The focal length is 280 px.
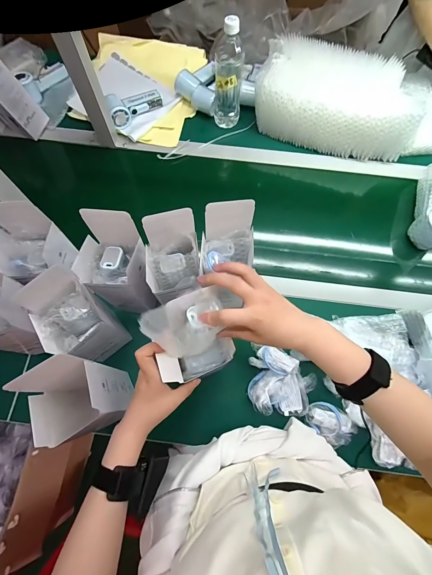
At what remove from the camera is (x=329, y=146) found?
2.315 ft

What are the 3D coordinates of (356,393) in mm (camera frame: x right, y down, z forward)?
(162, 122, 329)

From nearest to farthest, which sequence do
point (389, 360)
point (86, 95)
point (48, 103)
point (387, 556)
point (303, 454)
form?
point (387, 556) → point (303, 454) → point (389, 360) → point (86, 95) → point (48, 103)

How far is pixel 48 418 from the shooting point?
0.366 metres

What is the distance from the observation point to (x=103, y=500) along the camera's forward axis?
0.321 m

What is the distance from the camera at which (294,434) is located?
0.422 metres

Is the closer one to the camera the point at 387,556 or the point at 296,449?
the point at 387,556

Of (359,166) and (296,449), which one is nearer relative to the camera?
(296,449)

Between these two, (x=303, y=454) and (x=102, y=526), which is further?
(x=303, y=454)

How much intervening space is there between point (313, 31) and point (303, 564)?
63.41 inches

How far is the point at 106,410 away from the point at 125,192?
707 mm

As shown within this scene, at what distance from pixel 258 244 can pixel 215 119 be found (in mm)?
540

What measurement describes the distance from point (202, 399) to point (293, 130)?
65.3cm

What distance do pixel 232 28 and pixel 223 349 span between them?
0.618 m

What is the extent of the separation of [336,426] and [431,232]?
1.446 feet

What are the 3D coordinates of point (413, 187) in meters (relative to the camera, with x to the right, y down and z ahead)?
(0.488, -0.246, 0.703)

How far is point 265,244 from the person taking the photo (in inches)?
47.11

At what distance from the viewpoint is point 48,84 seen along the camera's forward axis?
76.0 centimetres

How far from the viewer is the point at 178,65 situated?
79.9 cm

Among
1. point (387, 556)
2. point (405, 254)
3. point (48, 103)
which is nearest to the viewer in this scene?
point (387, 556)

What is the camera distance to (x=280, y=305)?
339 millimetres

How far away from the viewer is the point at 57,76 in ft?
2.512

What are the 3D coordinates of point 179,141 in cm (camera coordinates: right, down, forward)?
(-9.2, -37.1, 72.5)
